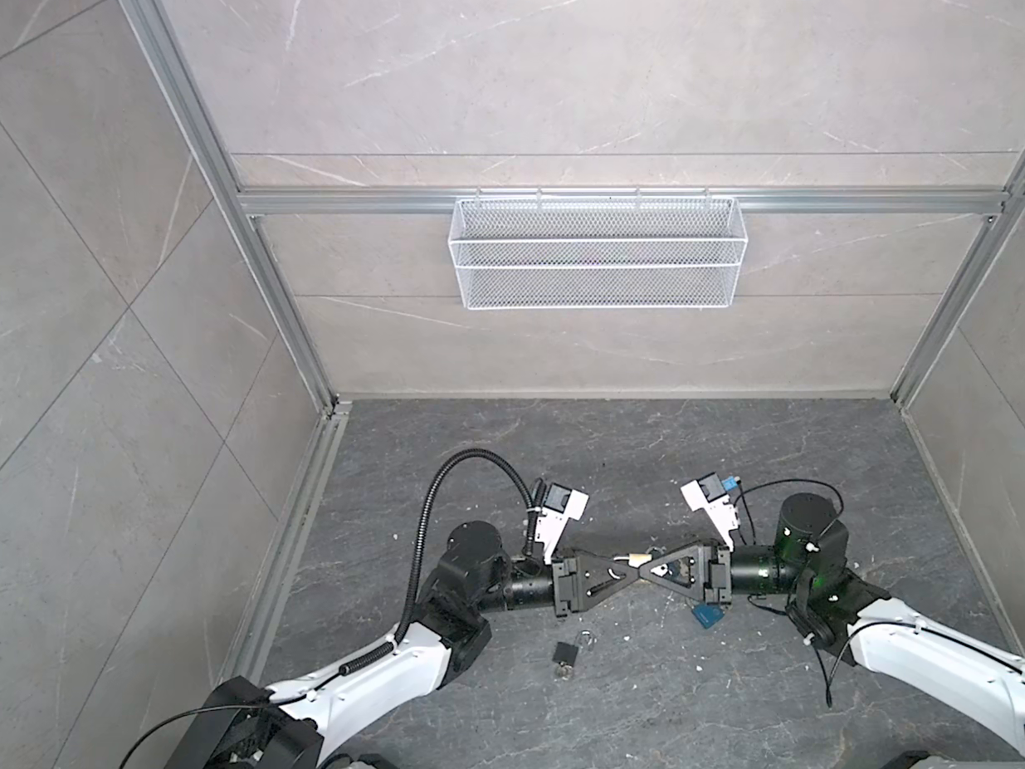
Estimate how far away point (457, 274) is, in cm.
90.7
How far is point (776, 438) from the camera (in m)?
1.170
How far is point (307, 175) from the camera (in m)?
0.921
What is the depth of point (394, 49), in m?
0.787
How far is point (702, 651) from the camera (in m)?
0.900
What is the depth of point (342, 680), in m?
0.506
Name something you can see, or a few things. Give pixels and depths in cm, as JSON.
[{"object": "teal blue padlock", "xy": [706, 615], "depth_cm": 91.9}, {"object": "white wire mesh basket", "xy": [497, 264], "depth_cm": 95.6}, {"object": "black padlock", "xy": [565, 653], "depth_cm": 89.1}]
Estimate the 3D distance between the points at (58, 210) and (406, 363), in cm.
59.9
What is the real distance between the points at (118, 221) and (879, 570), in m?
1.176
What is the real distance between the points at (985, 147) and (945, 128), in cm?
8.0
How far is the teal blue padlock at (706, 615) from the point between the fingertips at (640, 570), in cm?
25.6
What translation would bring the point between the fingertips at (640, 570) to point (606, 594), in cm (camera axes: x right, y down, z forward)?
-4.1, 2.3, -2.0
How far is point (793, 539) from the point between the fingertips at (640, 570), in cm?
18.3
